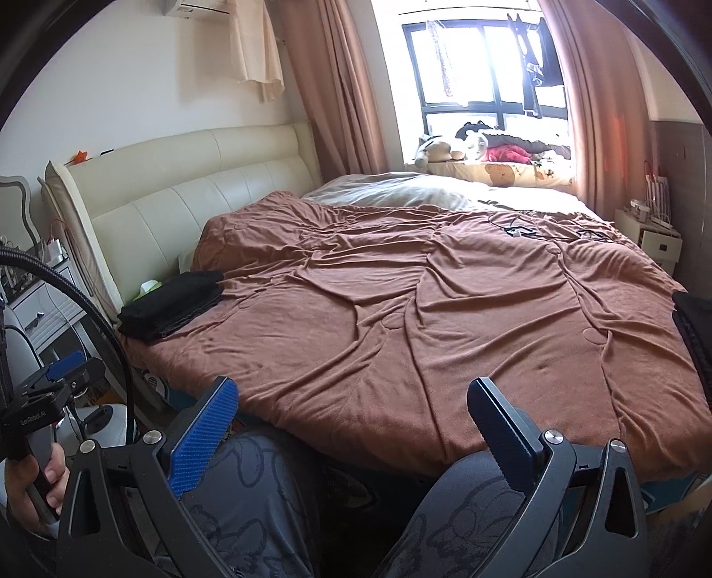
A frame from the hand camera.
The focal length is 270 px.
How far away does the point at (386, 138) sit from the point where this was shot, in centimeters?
I'd estimate 159.0 centimeters.
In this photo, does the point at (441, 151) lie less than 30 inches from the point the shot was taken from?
No.
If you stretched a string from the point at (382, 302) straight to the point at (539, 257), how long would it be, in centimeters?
I get 41.7 centimeters.
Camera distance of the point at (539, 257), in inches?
22.4 inches, roughly.
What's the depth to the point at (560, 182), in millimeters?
1261 millimeters from the camera.
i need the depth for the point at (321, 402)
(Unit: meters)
Roughly 0.361 meters from the viewpoint.
